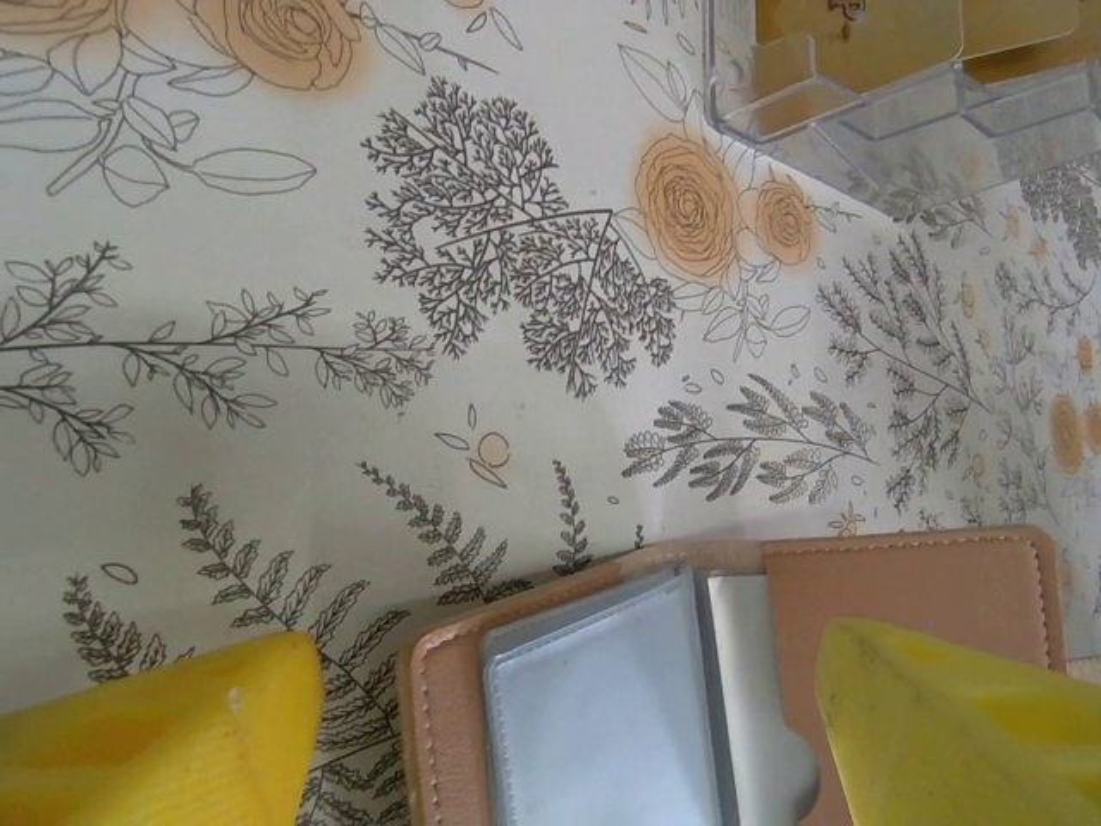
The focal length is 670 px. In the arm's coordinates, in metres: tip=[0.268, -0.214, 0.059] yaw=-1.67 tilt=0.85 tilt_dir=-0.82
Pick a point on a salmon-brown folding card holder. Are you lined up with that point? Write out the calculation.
Salmon-brown folding card holder: at (637, 692)
Going straight down, the gripper lands at: (486, 637)
Gap right in the image ≈ 0.036 m
Gap up in the image ≈ -0.015 m
Image right, in the arm's axes = (cos(yaw), sin(yaw)) = (cos(-1.67), sin(-1.67)) = (-0.099, -0.995)
Image up, in the arm's axes = (-sin(yaw), cos(yaw)) = (0.995, -0.099)
Move = gap right * image right + gap up * image up = 0.036 * (-0.099, -0.995) + (-0.015) * (0.995, -0.099) = (-0.018, -0.034) m
New position = tip + move = (0.268, -0.214) + (-0.018, -0.034) = (0.250, -0.248) m
Distance to move = sqrt((-0.018)^2 + (-0.034)^2) = 0.038 m
Lined up (within 0.02 m)? 0.038 >= 0.02, so no
